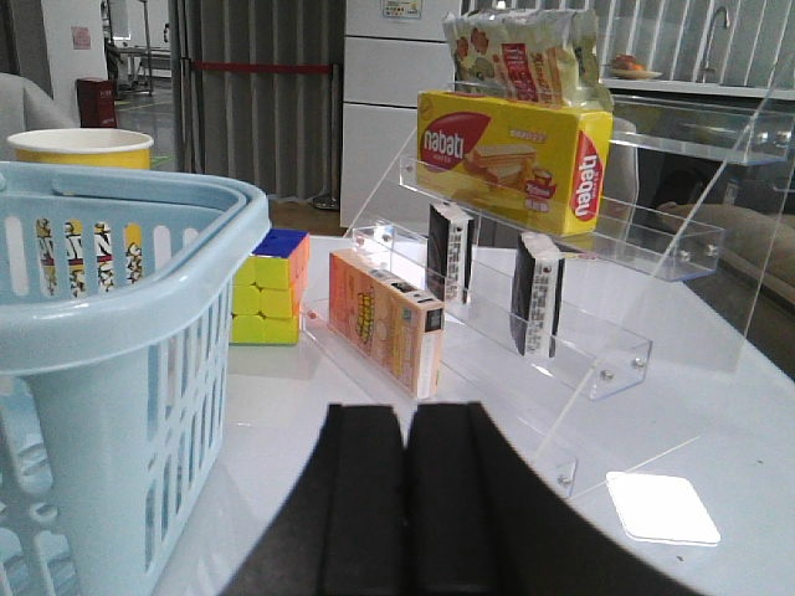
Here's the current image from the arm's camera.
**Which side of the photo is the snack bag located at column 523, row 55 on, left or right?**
right

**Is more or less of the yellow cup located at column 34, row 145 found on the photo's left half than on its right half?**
more

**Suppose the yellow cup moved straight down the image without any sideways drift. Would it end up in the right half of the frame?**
no

